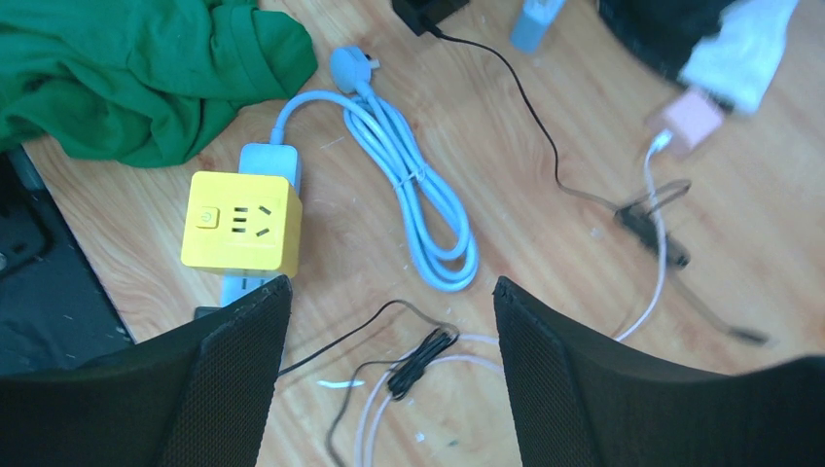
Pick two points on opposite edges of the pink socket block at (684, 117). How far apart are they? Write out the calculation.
Actual size ≈ 4.1 cm
Opposite edges: (671, 103), (704, 139)
Apparent size = √((704 - 671)² + (139 - 103)²) = 49 px
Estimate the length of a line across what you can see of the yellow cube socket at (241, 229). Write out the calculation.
Actual size ≈ 6.1 cm
Opposite edges: (238, 274), (246, 174)
Apparent size = √((246 - 238)² + (274 - 174)²) = 100 px
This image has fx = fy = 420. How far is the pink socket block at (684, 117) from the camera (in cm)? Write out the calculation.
Depth = focal length × actual size / apparent size = 420 × 4.1 / 49 = 35.1 cm
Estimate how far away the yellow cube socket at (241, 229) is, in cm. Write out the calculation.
Depth = focal length × actual size / apparent size = 420 × 6.1 / 100 = 25.6 cm
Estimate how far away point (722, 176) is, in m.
0.372
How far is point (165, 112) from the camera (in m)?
0.318
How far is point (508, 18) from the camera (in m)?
0.391
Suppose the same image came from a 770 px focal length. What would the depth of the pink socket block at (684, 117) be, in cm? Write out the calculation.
Depth = focal length × actual size / apparent size = 770 × 4.1 / 49 = 64.4 cm
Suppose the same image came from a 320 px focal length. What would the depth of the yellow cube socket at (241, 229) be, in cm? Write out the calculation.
Depth = focal length × actual size / apparent size = 320 × 6.1 / 100 = 19.5 cm
